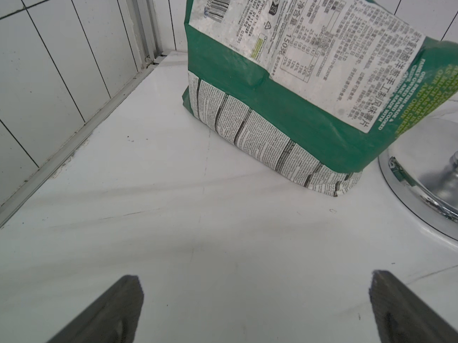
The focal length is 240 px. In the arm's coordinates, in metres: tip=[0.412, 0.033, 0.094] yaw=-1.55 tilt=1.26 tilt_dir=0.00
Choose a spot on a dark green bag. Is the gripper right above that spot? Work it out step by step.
Dark green bag: pixel (315, 75)
Going straight down, the gripper lands at: (232, 326)
Offset right in the picture ≈ 0.057 m
Offset up in the picture ≈ 0.139 m
Picture right, in the arm's axes = (cos(yaw), sin(yaw)) = (cos(-1.55), sin(-1.55)) = (0.021, -1.000)
Picture up, in the arm's axes = (-sin(yaw), cos(yaw)) = (1.000, 0.021)
Move = offset right × picture right + offset up × picture up = 0.057 × (0.021, -1.000) + 0.139 × (1.000, 0.021) = (0.140, -0.054) m
New position = tip + move = (0.412, 0.033) + (0.140, -0.054) = (0.552, -0.021) m
Length of the move = √(0.140² + (-0.054)²) = 0.150 m
Lined up (within 0.02 m)? 0.150 ≥ 0.02, so no
